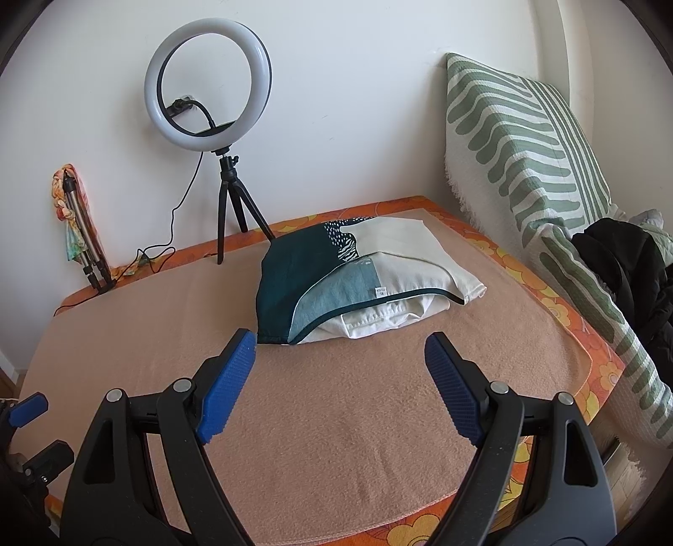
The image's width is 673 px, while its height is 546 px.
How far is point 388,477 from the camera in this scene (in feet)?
0.558

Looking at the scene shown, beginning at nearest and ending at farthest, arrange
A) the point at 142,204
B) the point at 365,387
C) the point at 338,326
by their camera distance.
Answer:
1. the point at 365,387
2. the point at 338,326
3. the point at 142,204

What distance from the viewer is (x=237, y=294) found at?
0.399m

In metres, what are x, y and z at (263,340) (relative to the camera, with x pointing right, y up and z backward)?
(-0.086, -0.087, -0.283)

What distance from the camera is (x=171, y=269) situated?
48.0 centimetres

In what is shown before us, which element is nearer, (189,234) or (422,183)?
(189,234)

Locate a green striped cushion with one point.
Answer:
(538, 155)

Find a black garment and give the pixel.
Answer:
[631,269]

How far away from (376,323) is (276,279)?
0.142 m

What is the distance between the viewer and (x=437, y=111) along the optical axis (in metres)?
0.559

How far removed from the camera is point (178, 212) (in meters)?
0.516

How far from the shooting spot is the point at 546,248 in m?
0.393

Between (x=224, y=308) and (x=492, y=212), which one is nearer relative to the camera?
(x=224, y=308)

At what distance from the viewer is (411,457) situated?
18.3 centimetres

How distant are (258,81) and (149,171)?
33.6cm

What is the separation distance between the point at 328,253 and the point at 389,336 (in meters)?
0.149

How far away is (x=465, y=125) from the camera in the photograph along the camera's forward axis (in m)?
0.501

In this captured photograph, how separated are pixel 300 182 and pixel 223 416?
564 mm

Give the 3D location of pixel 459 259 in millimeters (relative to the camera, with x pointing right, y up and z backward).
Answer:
(214, 9, -423)
